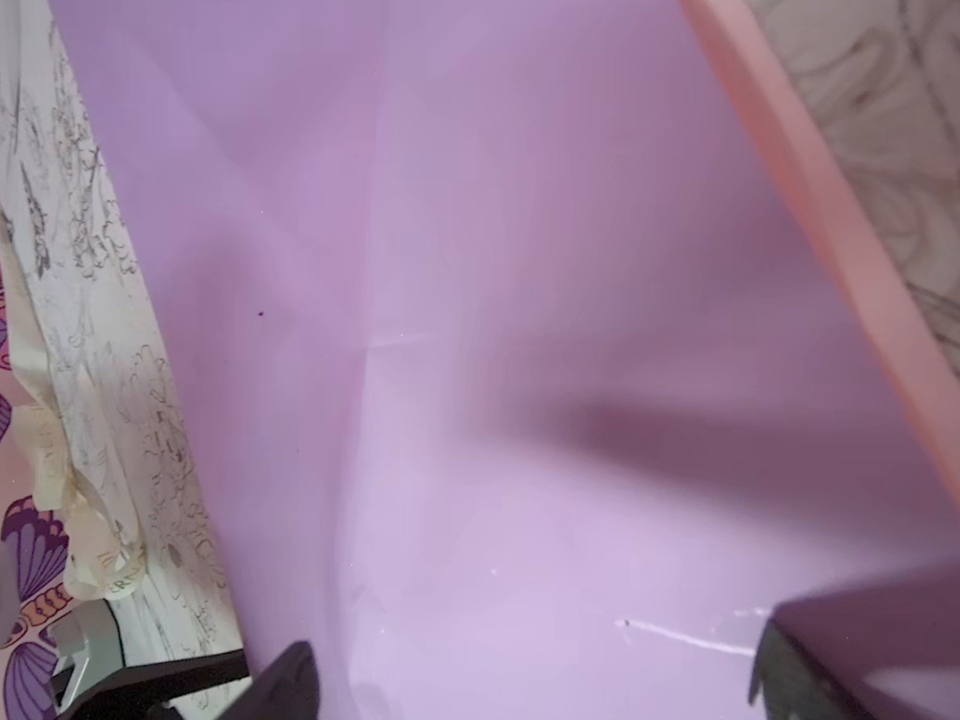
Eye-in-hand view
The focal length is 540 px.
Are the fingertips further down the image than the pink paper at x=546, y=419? Yes.
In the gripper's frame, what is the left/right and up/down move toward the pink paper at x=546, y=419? It's 3 millimeters right and 26 millimeters up in the gripper's frame.
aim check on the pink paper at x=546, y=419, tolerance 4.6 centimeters yes
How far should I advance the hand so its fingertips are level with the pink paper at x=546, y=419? About 37 millimeters, forward only.
